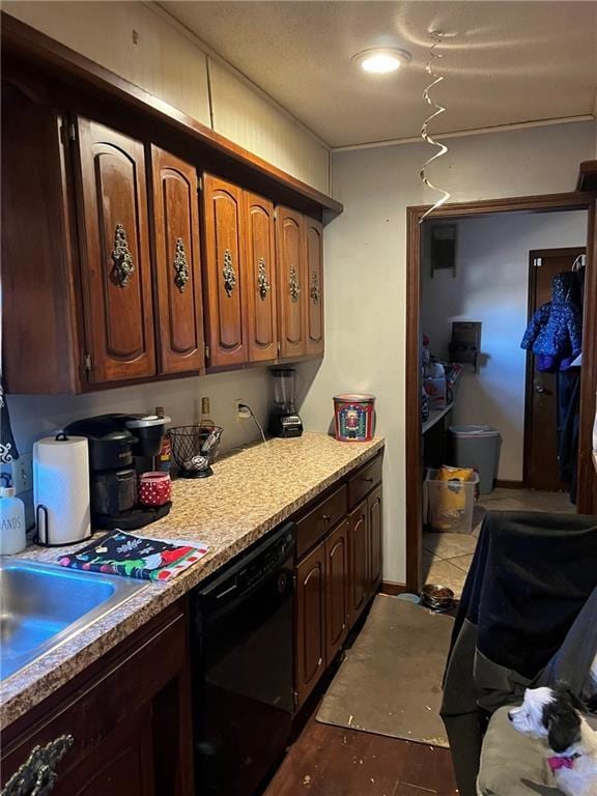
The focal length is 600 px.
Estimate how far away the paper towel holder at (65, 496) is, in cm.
163.9
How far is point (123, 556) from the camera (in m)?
1.53
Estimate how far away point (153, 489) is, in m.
1.90
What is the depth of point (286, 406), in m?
3.26
